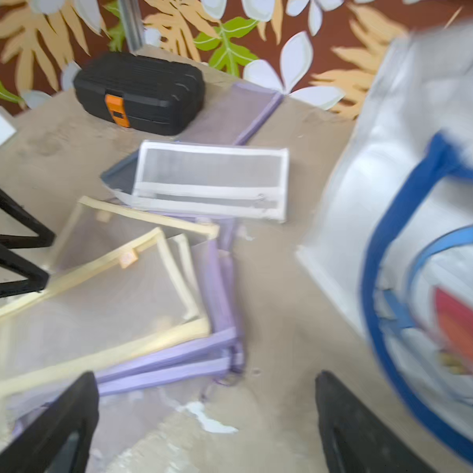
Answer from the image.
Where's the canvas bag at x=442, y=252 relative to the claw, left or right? Right.
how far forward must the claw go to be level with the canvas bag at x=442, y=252 Around 98 mm.
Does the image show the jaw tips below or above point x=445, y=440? Above.
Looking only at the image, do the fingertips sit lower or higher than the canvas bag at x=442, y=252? Lower.
